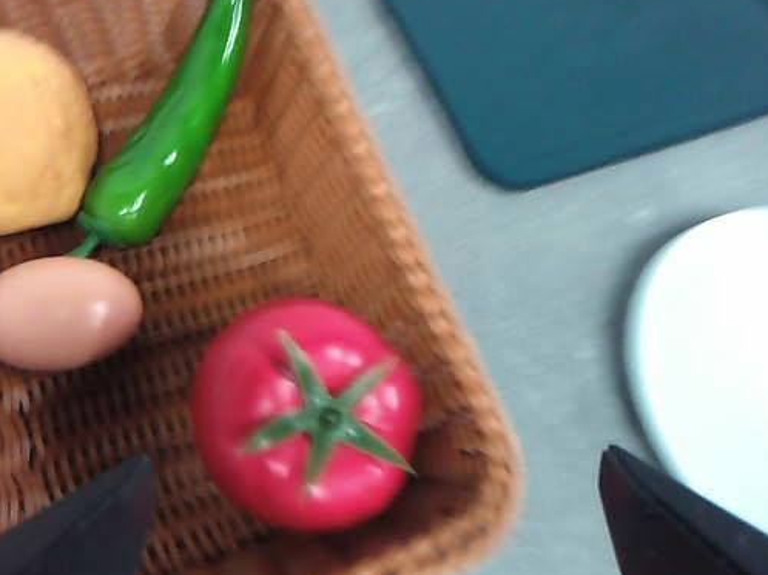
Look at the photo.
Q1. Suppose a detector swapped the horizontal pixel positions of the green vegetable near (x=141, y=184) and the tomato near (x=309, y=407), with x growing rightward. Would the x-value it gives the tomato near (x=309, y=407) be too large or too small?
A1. Too small.

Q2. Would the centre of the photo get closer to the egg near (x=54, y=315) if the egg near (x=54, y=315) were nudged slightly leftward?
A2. No.

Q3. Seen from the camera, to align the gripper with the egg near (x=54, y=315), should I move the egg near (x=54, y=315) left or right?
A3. Right.

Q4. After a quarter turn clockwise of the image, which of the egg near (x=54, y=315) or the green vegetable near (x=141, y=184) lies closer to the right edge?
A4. The green vegetable.

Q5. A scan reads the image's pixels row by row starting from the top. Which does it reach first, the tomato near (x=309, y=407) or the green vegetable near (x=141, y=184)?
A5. The green vegetable.

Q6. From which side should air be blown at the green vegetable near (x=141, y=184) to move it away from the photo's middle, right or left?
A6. Right.

